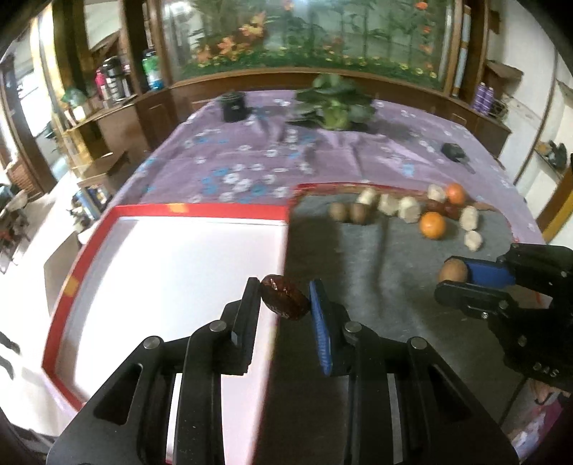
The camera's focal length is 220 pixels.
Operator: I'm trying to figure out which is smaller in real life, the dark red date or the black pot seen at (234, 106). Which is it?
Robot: the dark red date
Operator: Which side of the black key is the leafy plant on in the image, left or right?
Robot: left
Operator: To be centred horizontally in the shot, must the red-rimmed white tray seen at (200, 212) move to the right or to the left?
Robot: right
